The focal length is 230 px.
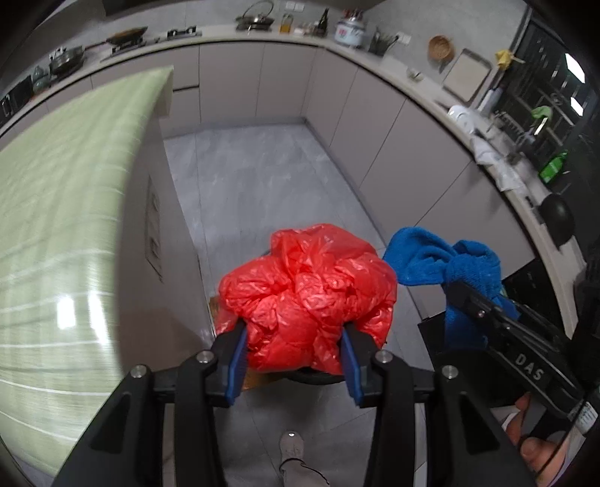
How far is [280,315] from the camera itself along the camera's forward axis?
0.094m

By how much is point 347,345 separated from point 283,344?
0.089 ft

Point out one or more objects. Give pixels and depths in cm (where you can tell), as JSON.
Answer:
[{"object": "crumpled red plastic bag", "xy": [308, 292], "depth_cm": 9.6}, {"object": "green striped cloth", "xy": [64, 232]}, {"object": "grey tiled floor", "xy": [263, 180], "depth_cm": 140.0}]

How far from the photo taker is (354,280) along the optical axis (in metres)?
0.104

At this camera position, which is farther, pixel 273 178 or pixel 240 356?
pixel 273 178

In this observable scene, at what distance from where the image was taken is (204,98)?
1299 millimetres

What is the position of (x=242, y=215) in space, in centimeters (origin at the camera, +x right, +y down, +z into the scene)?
(-27.8, -22.2, 124.3)

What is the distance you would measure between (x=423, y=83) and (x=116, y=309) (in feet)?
5.509

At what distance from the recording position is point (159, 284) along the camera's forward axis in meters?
0.330

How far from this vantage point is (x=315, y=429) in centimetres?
78.2

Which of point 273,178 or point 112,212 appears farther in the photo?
point 273,178

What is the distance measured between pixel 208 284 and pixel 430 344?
1206mm

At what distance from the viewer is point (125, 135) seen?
19.1 centimetres

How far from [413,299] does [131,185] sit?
1.359m

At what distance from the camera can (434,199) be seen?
0.872 m

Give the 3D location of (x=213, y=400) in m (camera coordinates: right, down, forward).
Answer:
(-0.026, 0.048, 0.062)

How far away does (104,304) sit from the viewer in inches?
4.40

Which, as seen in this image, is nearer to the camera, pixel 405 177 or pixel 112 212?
pixel 112 212
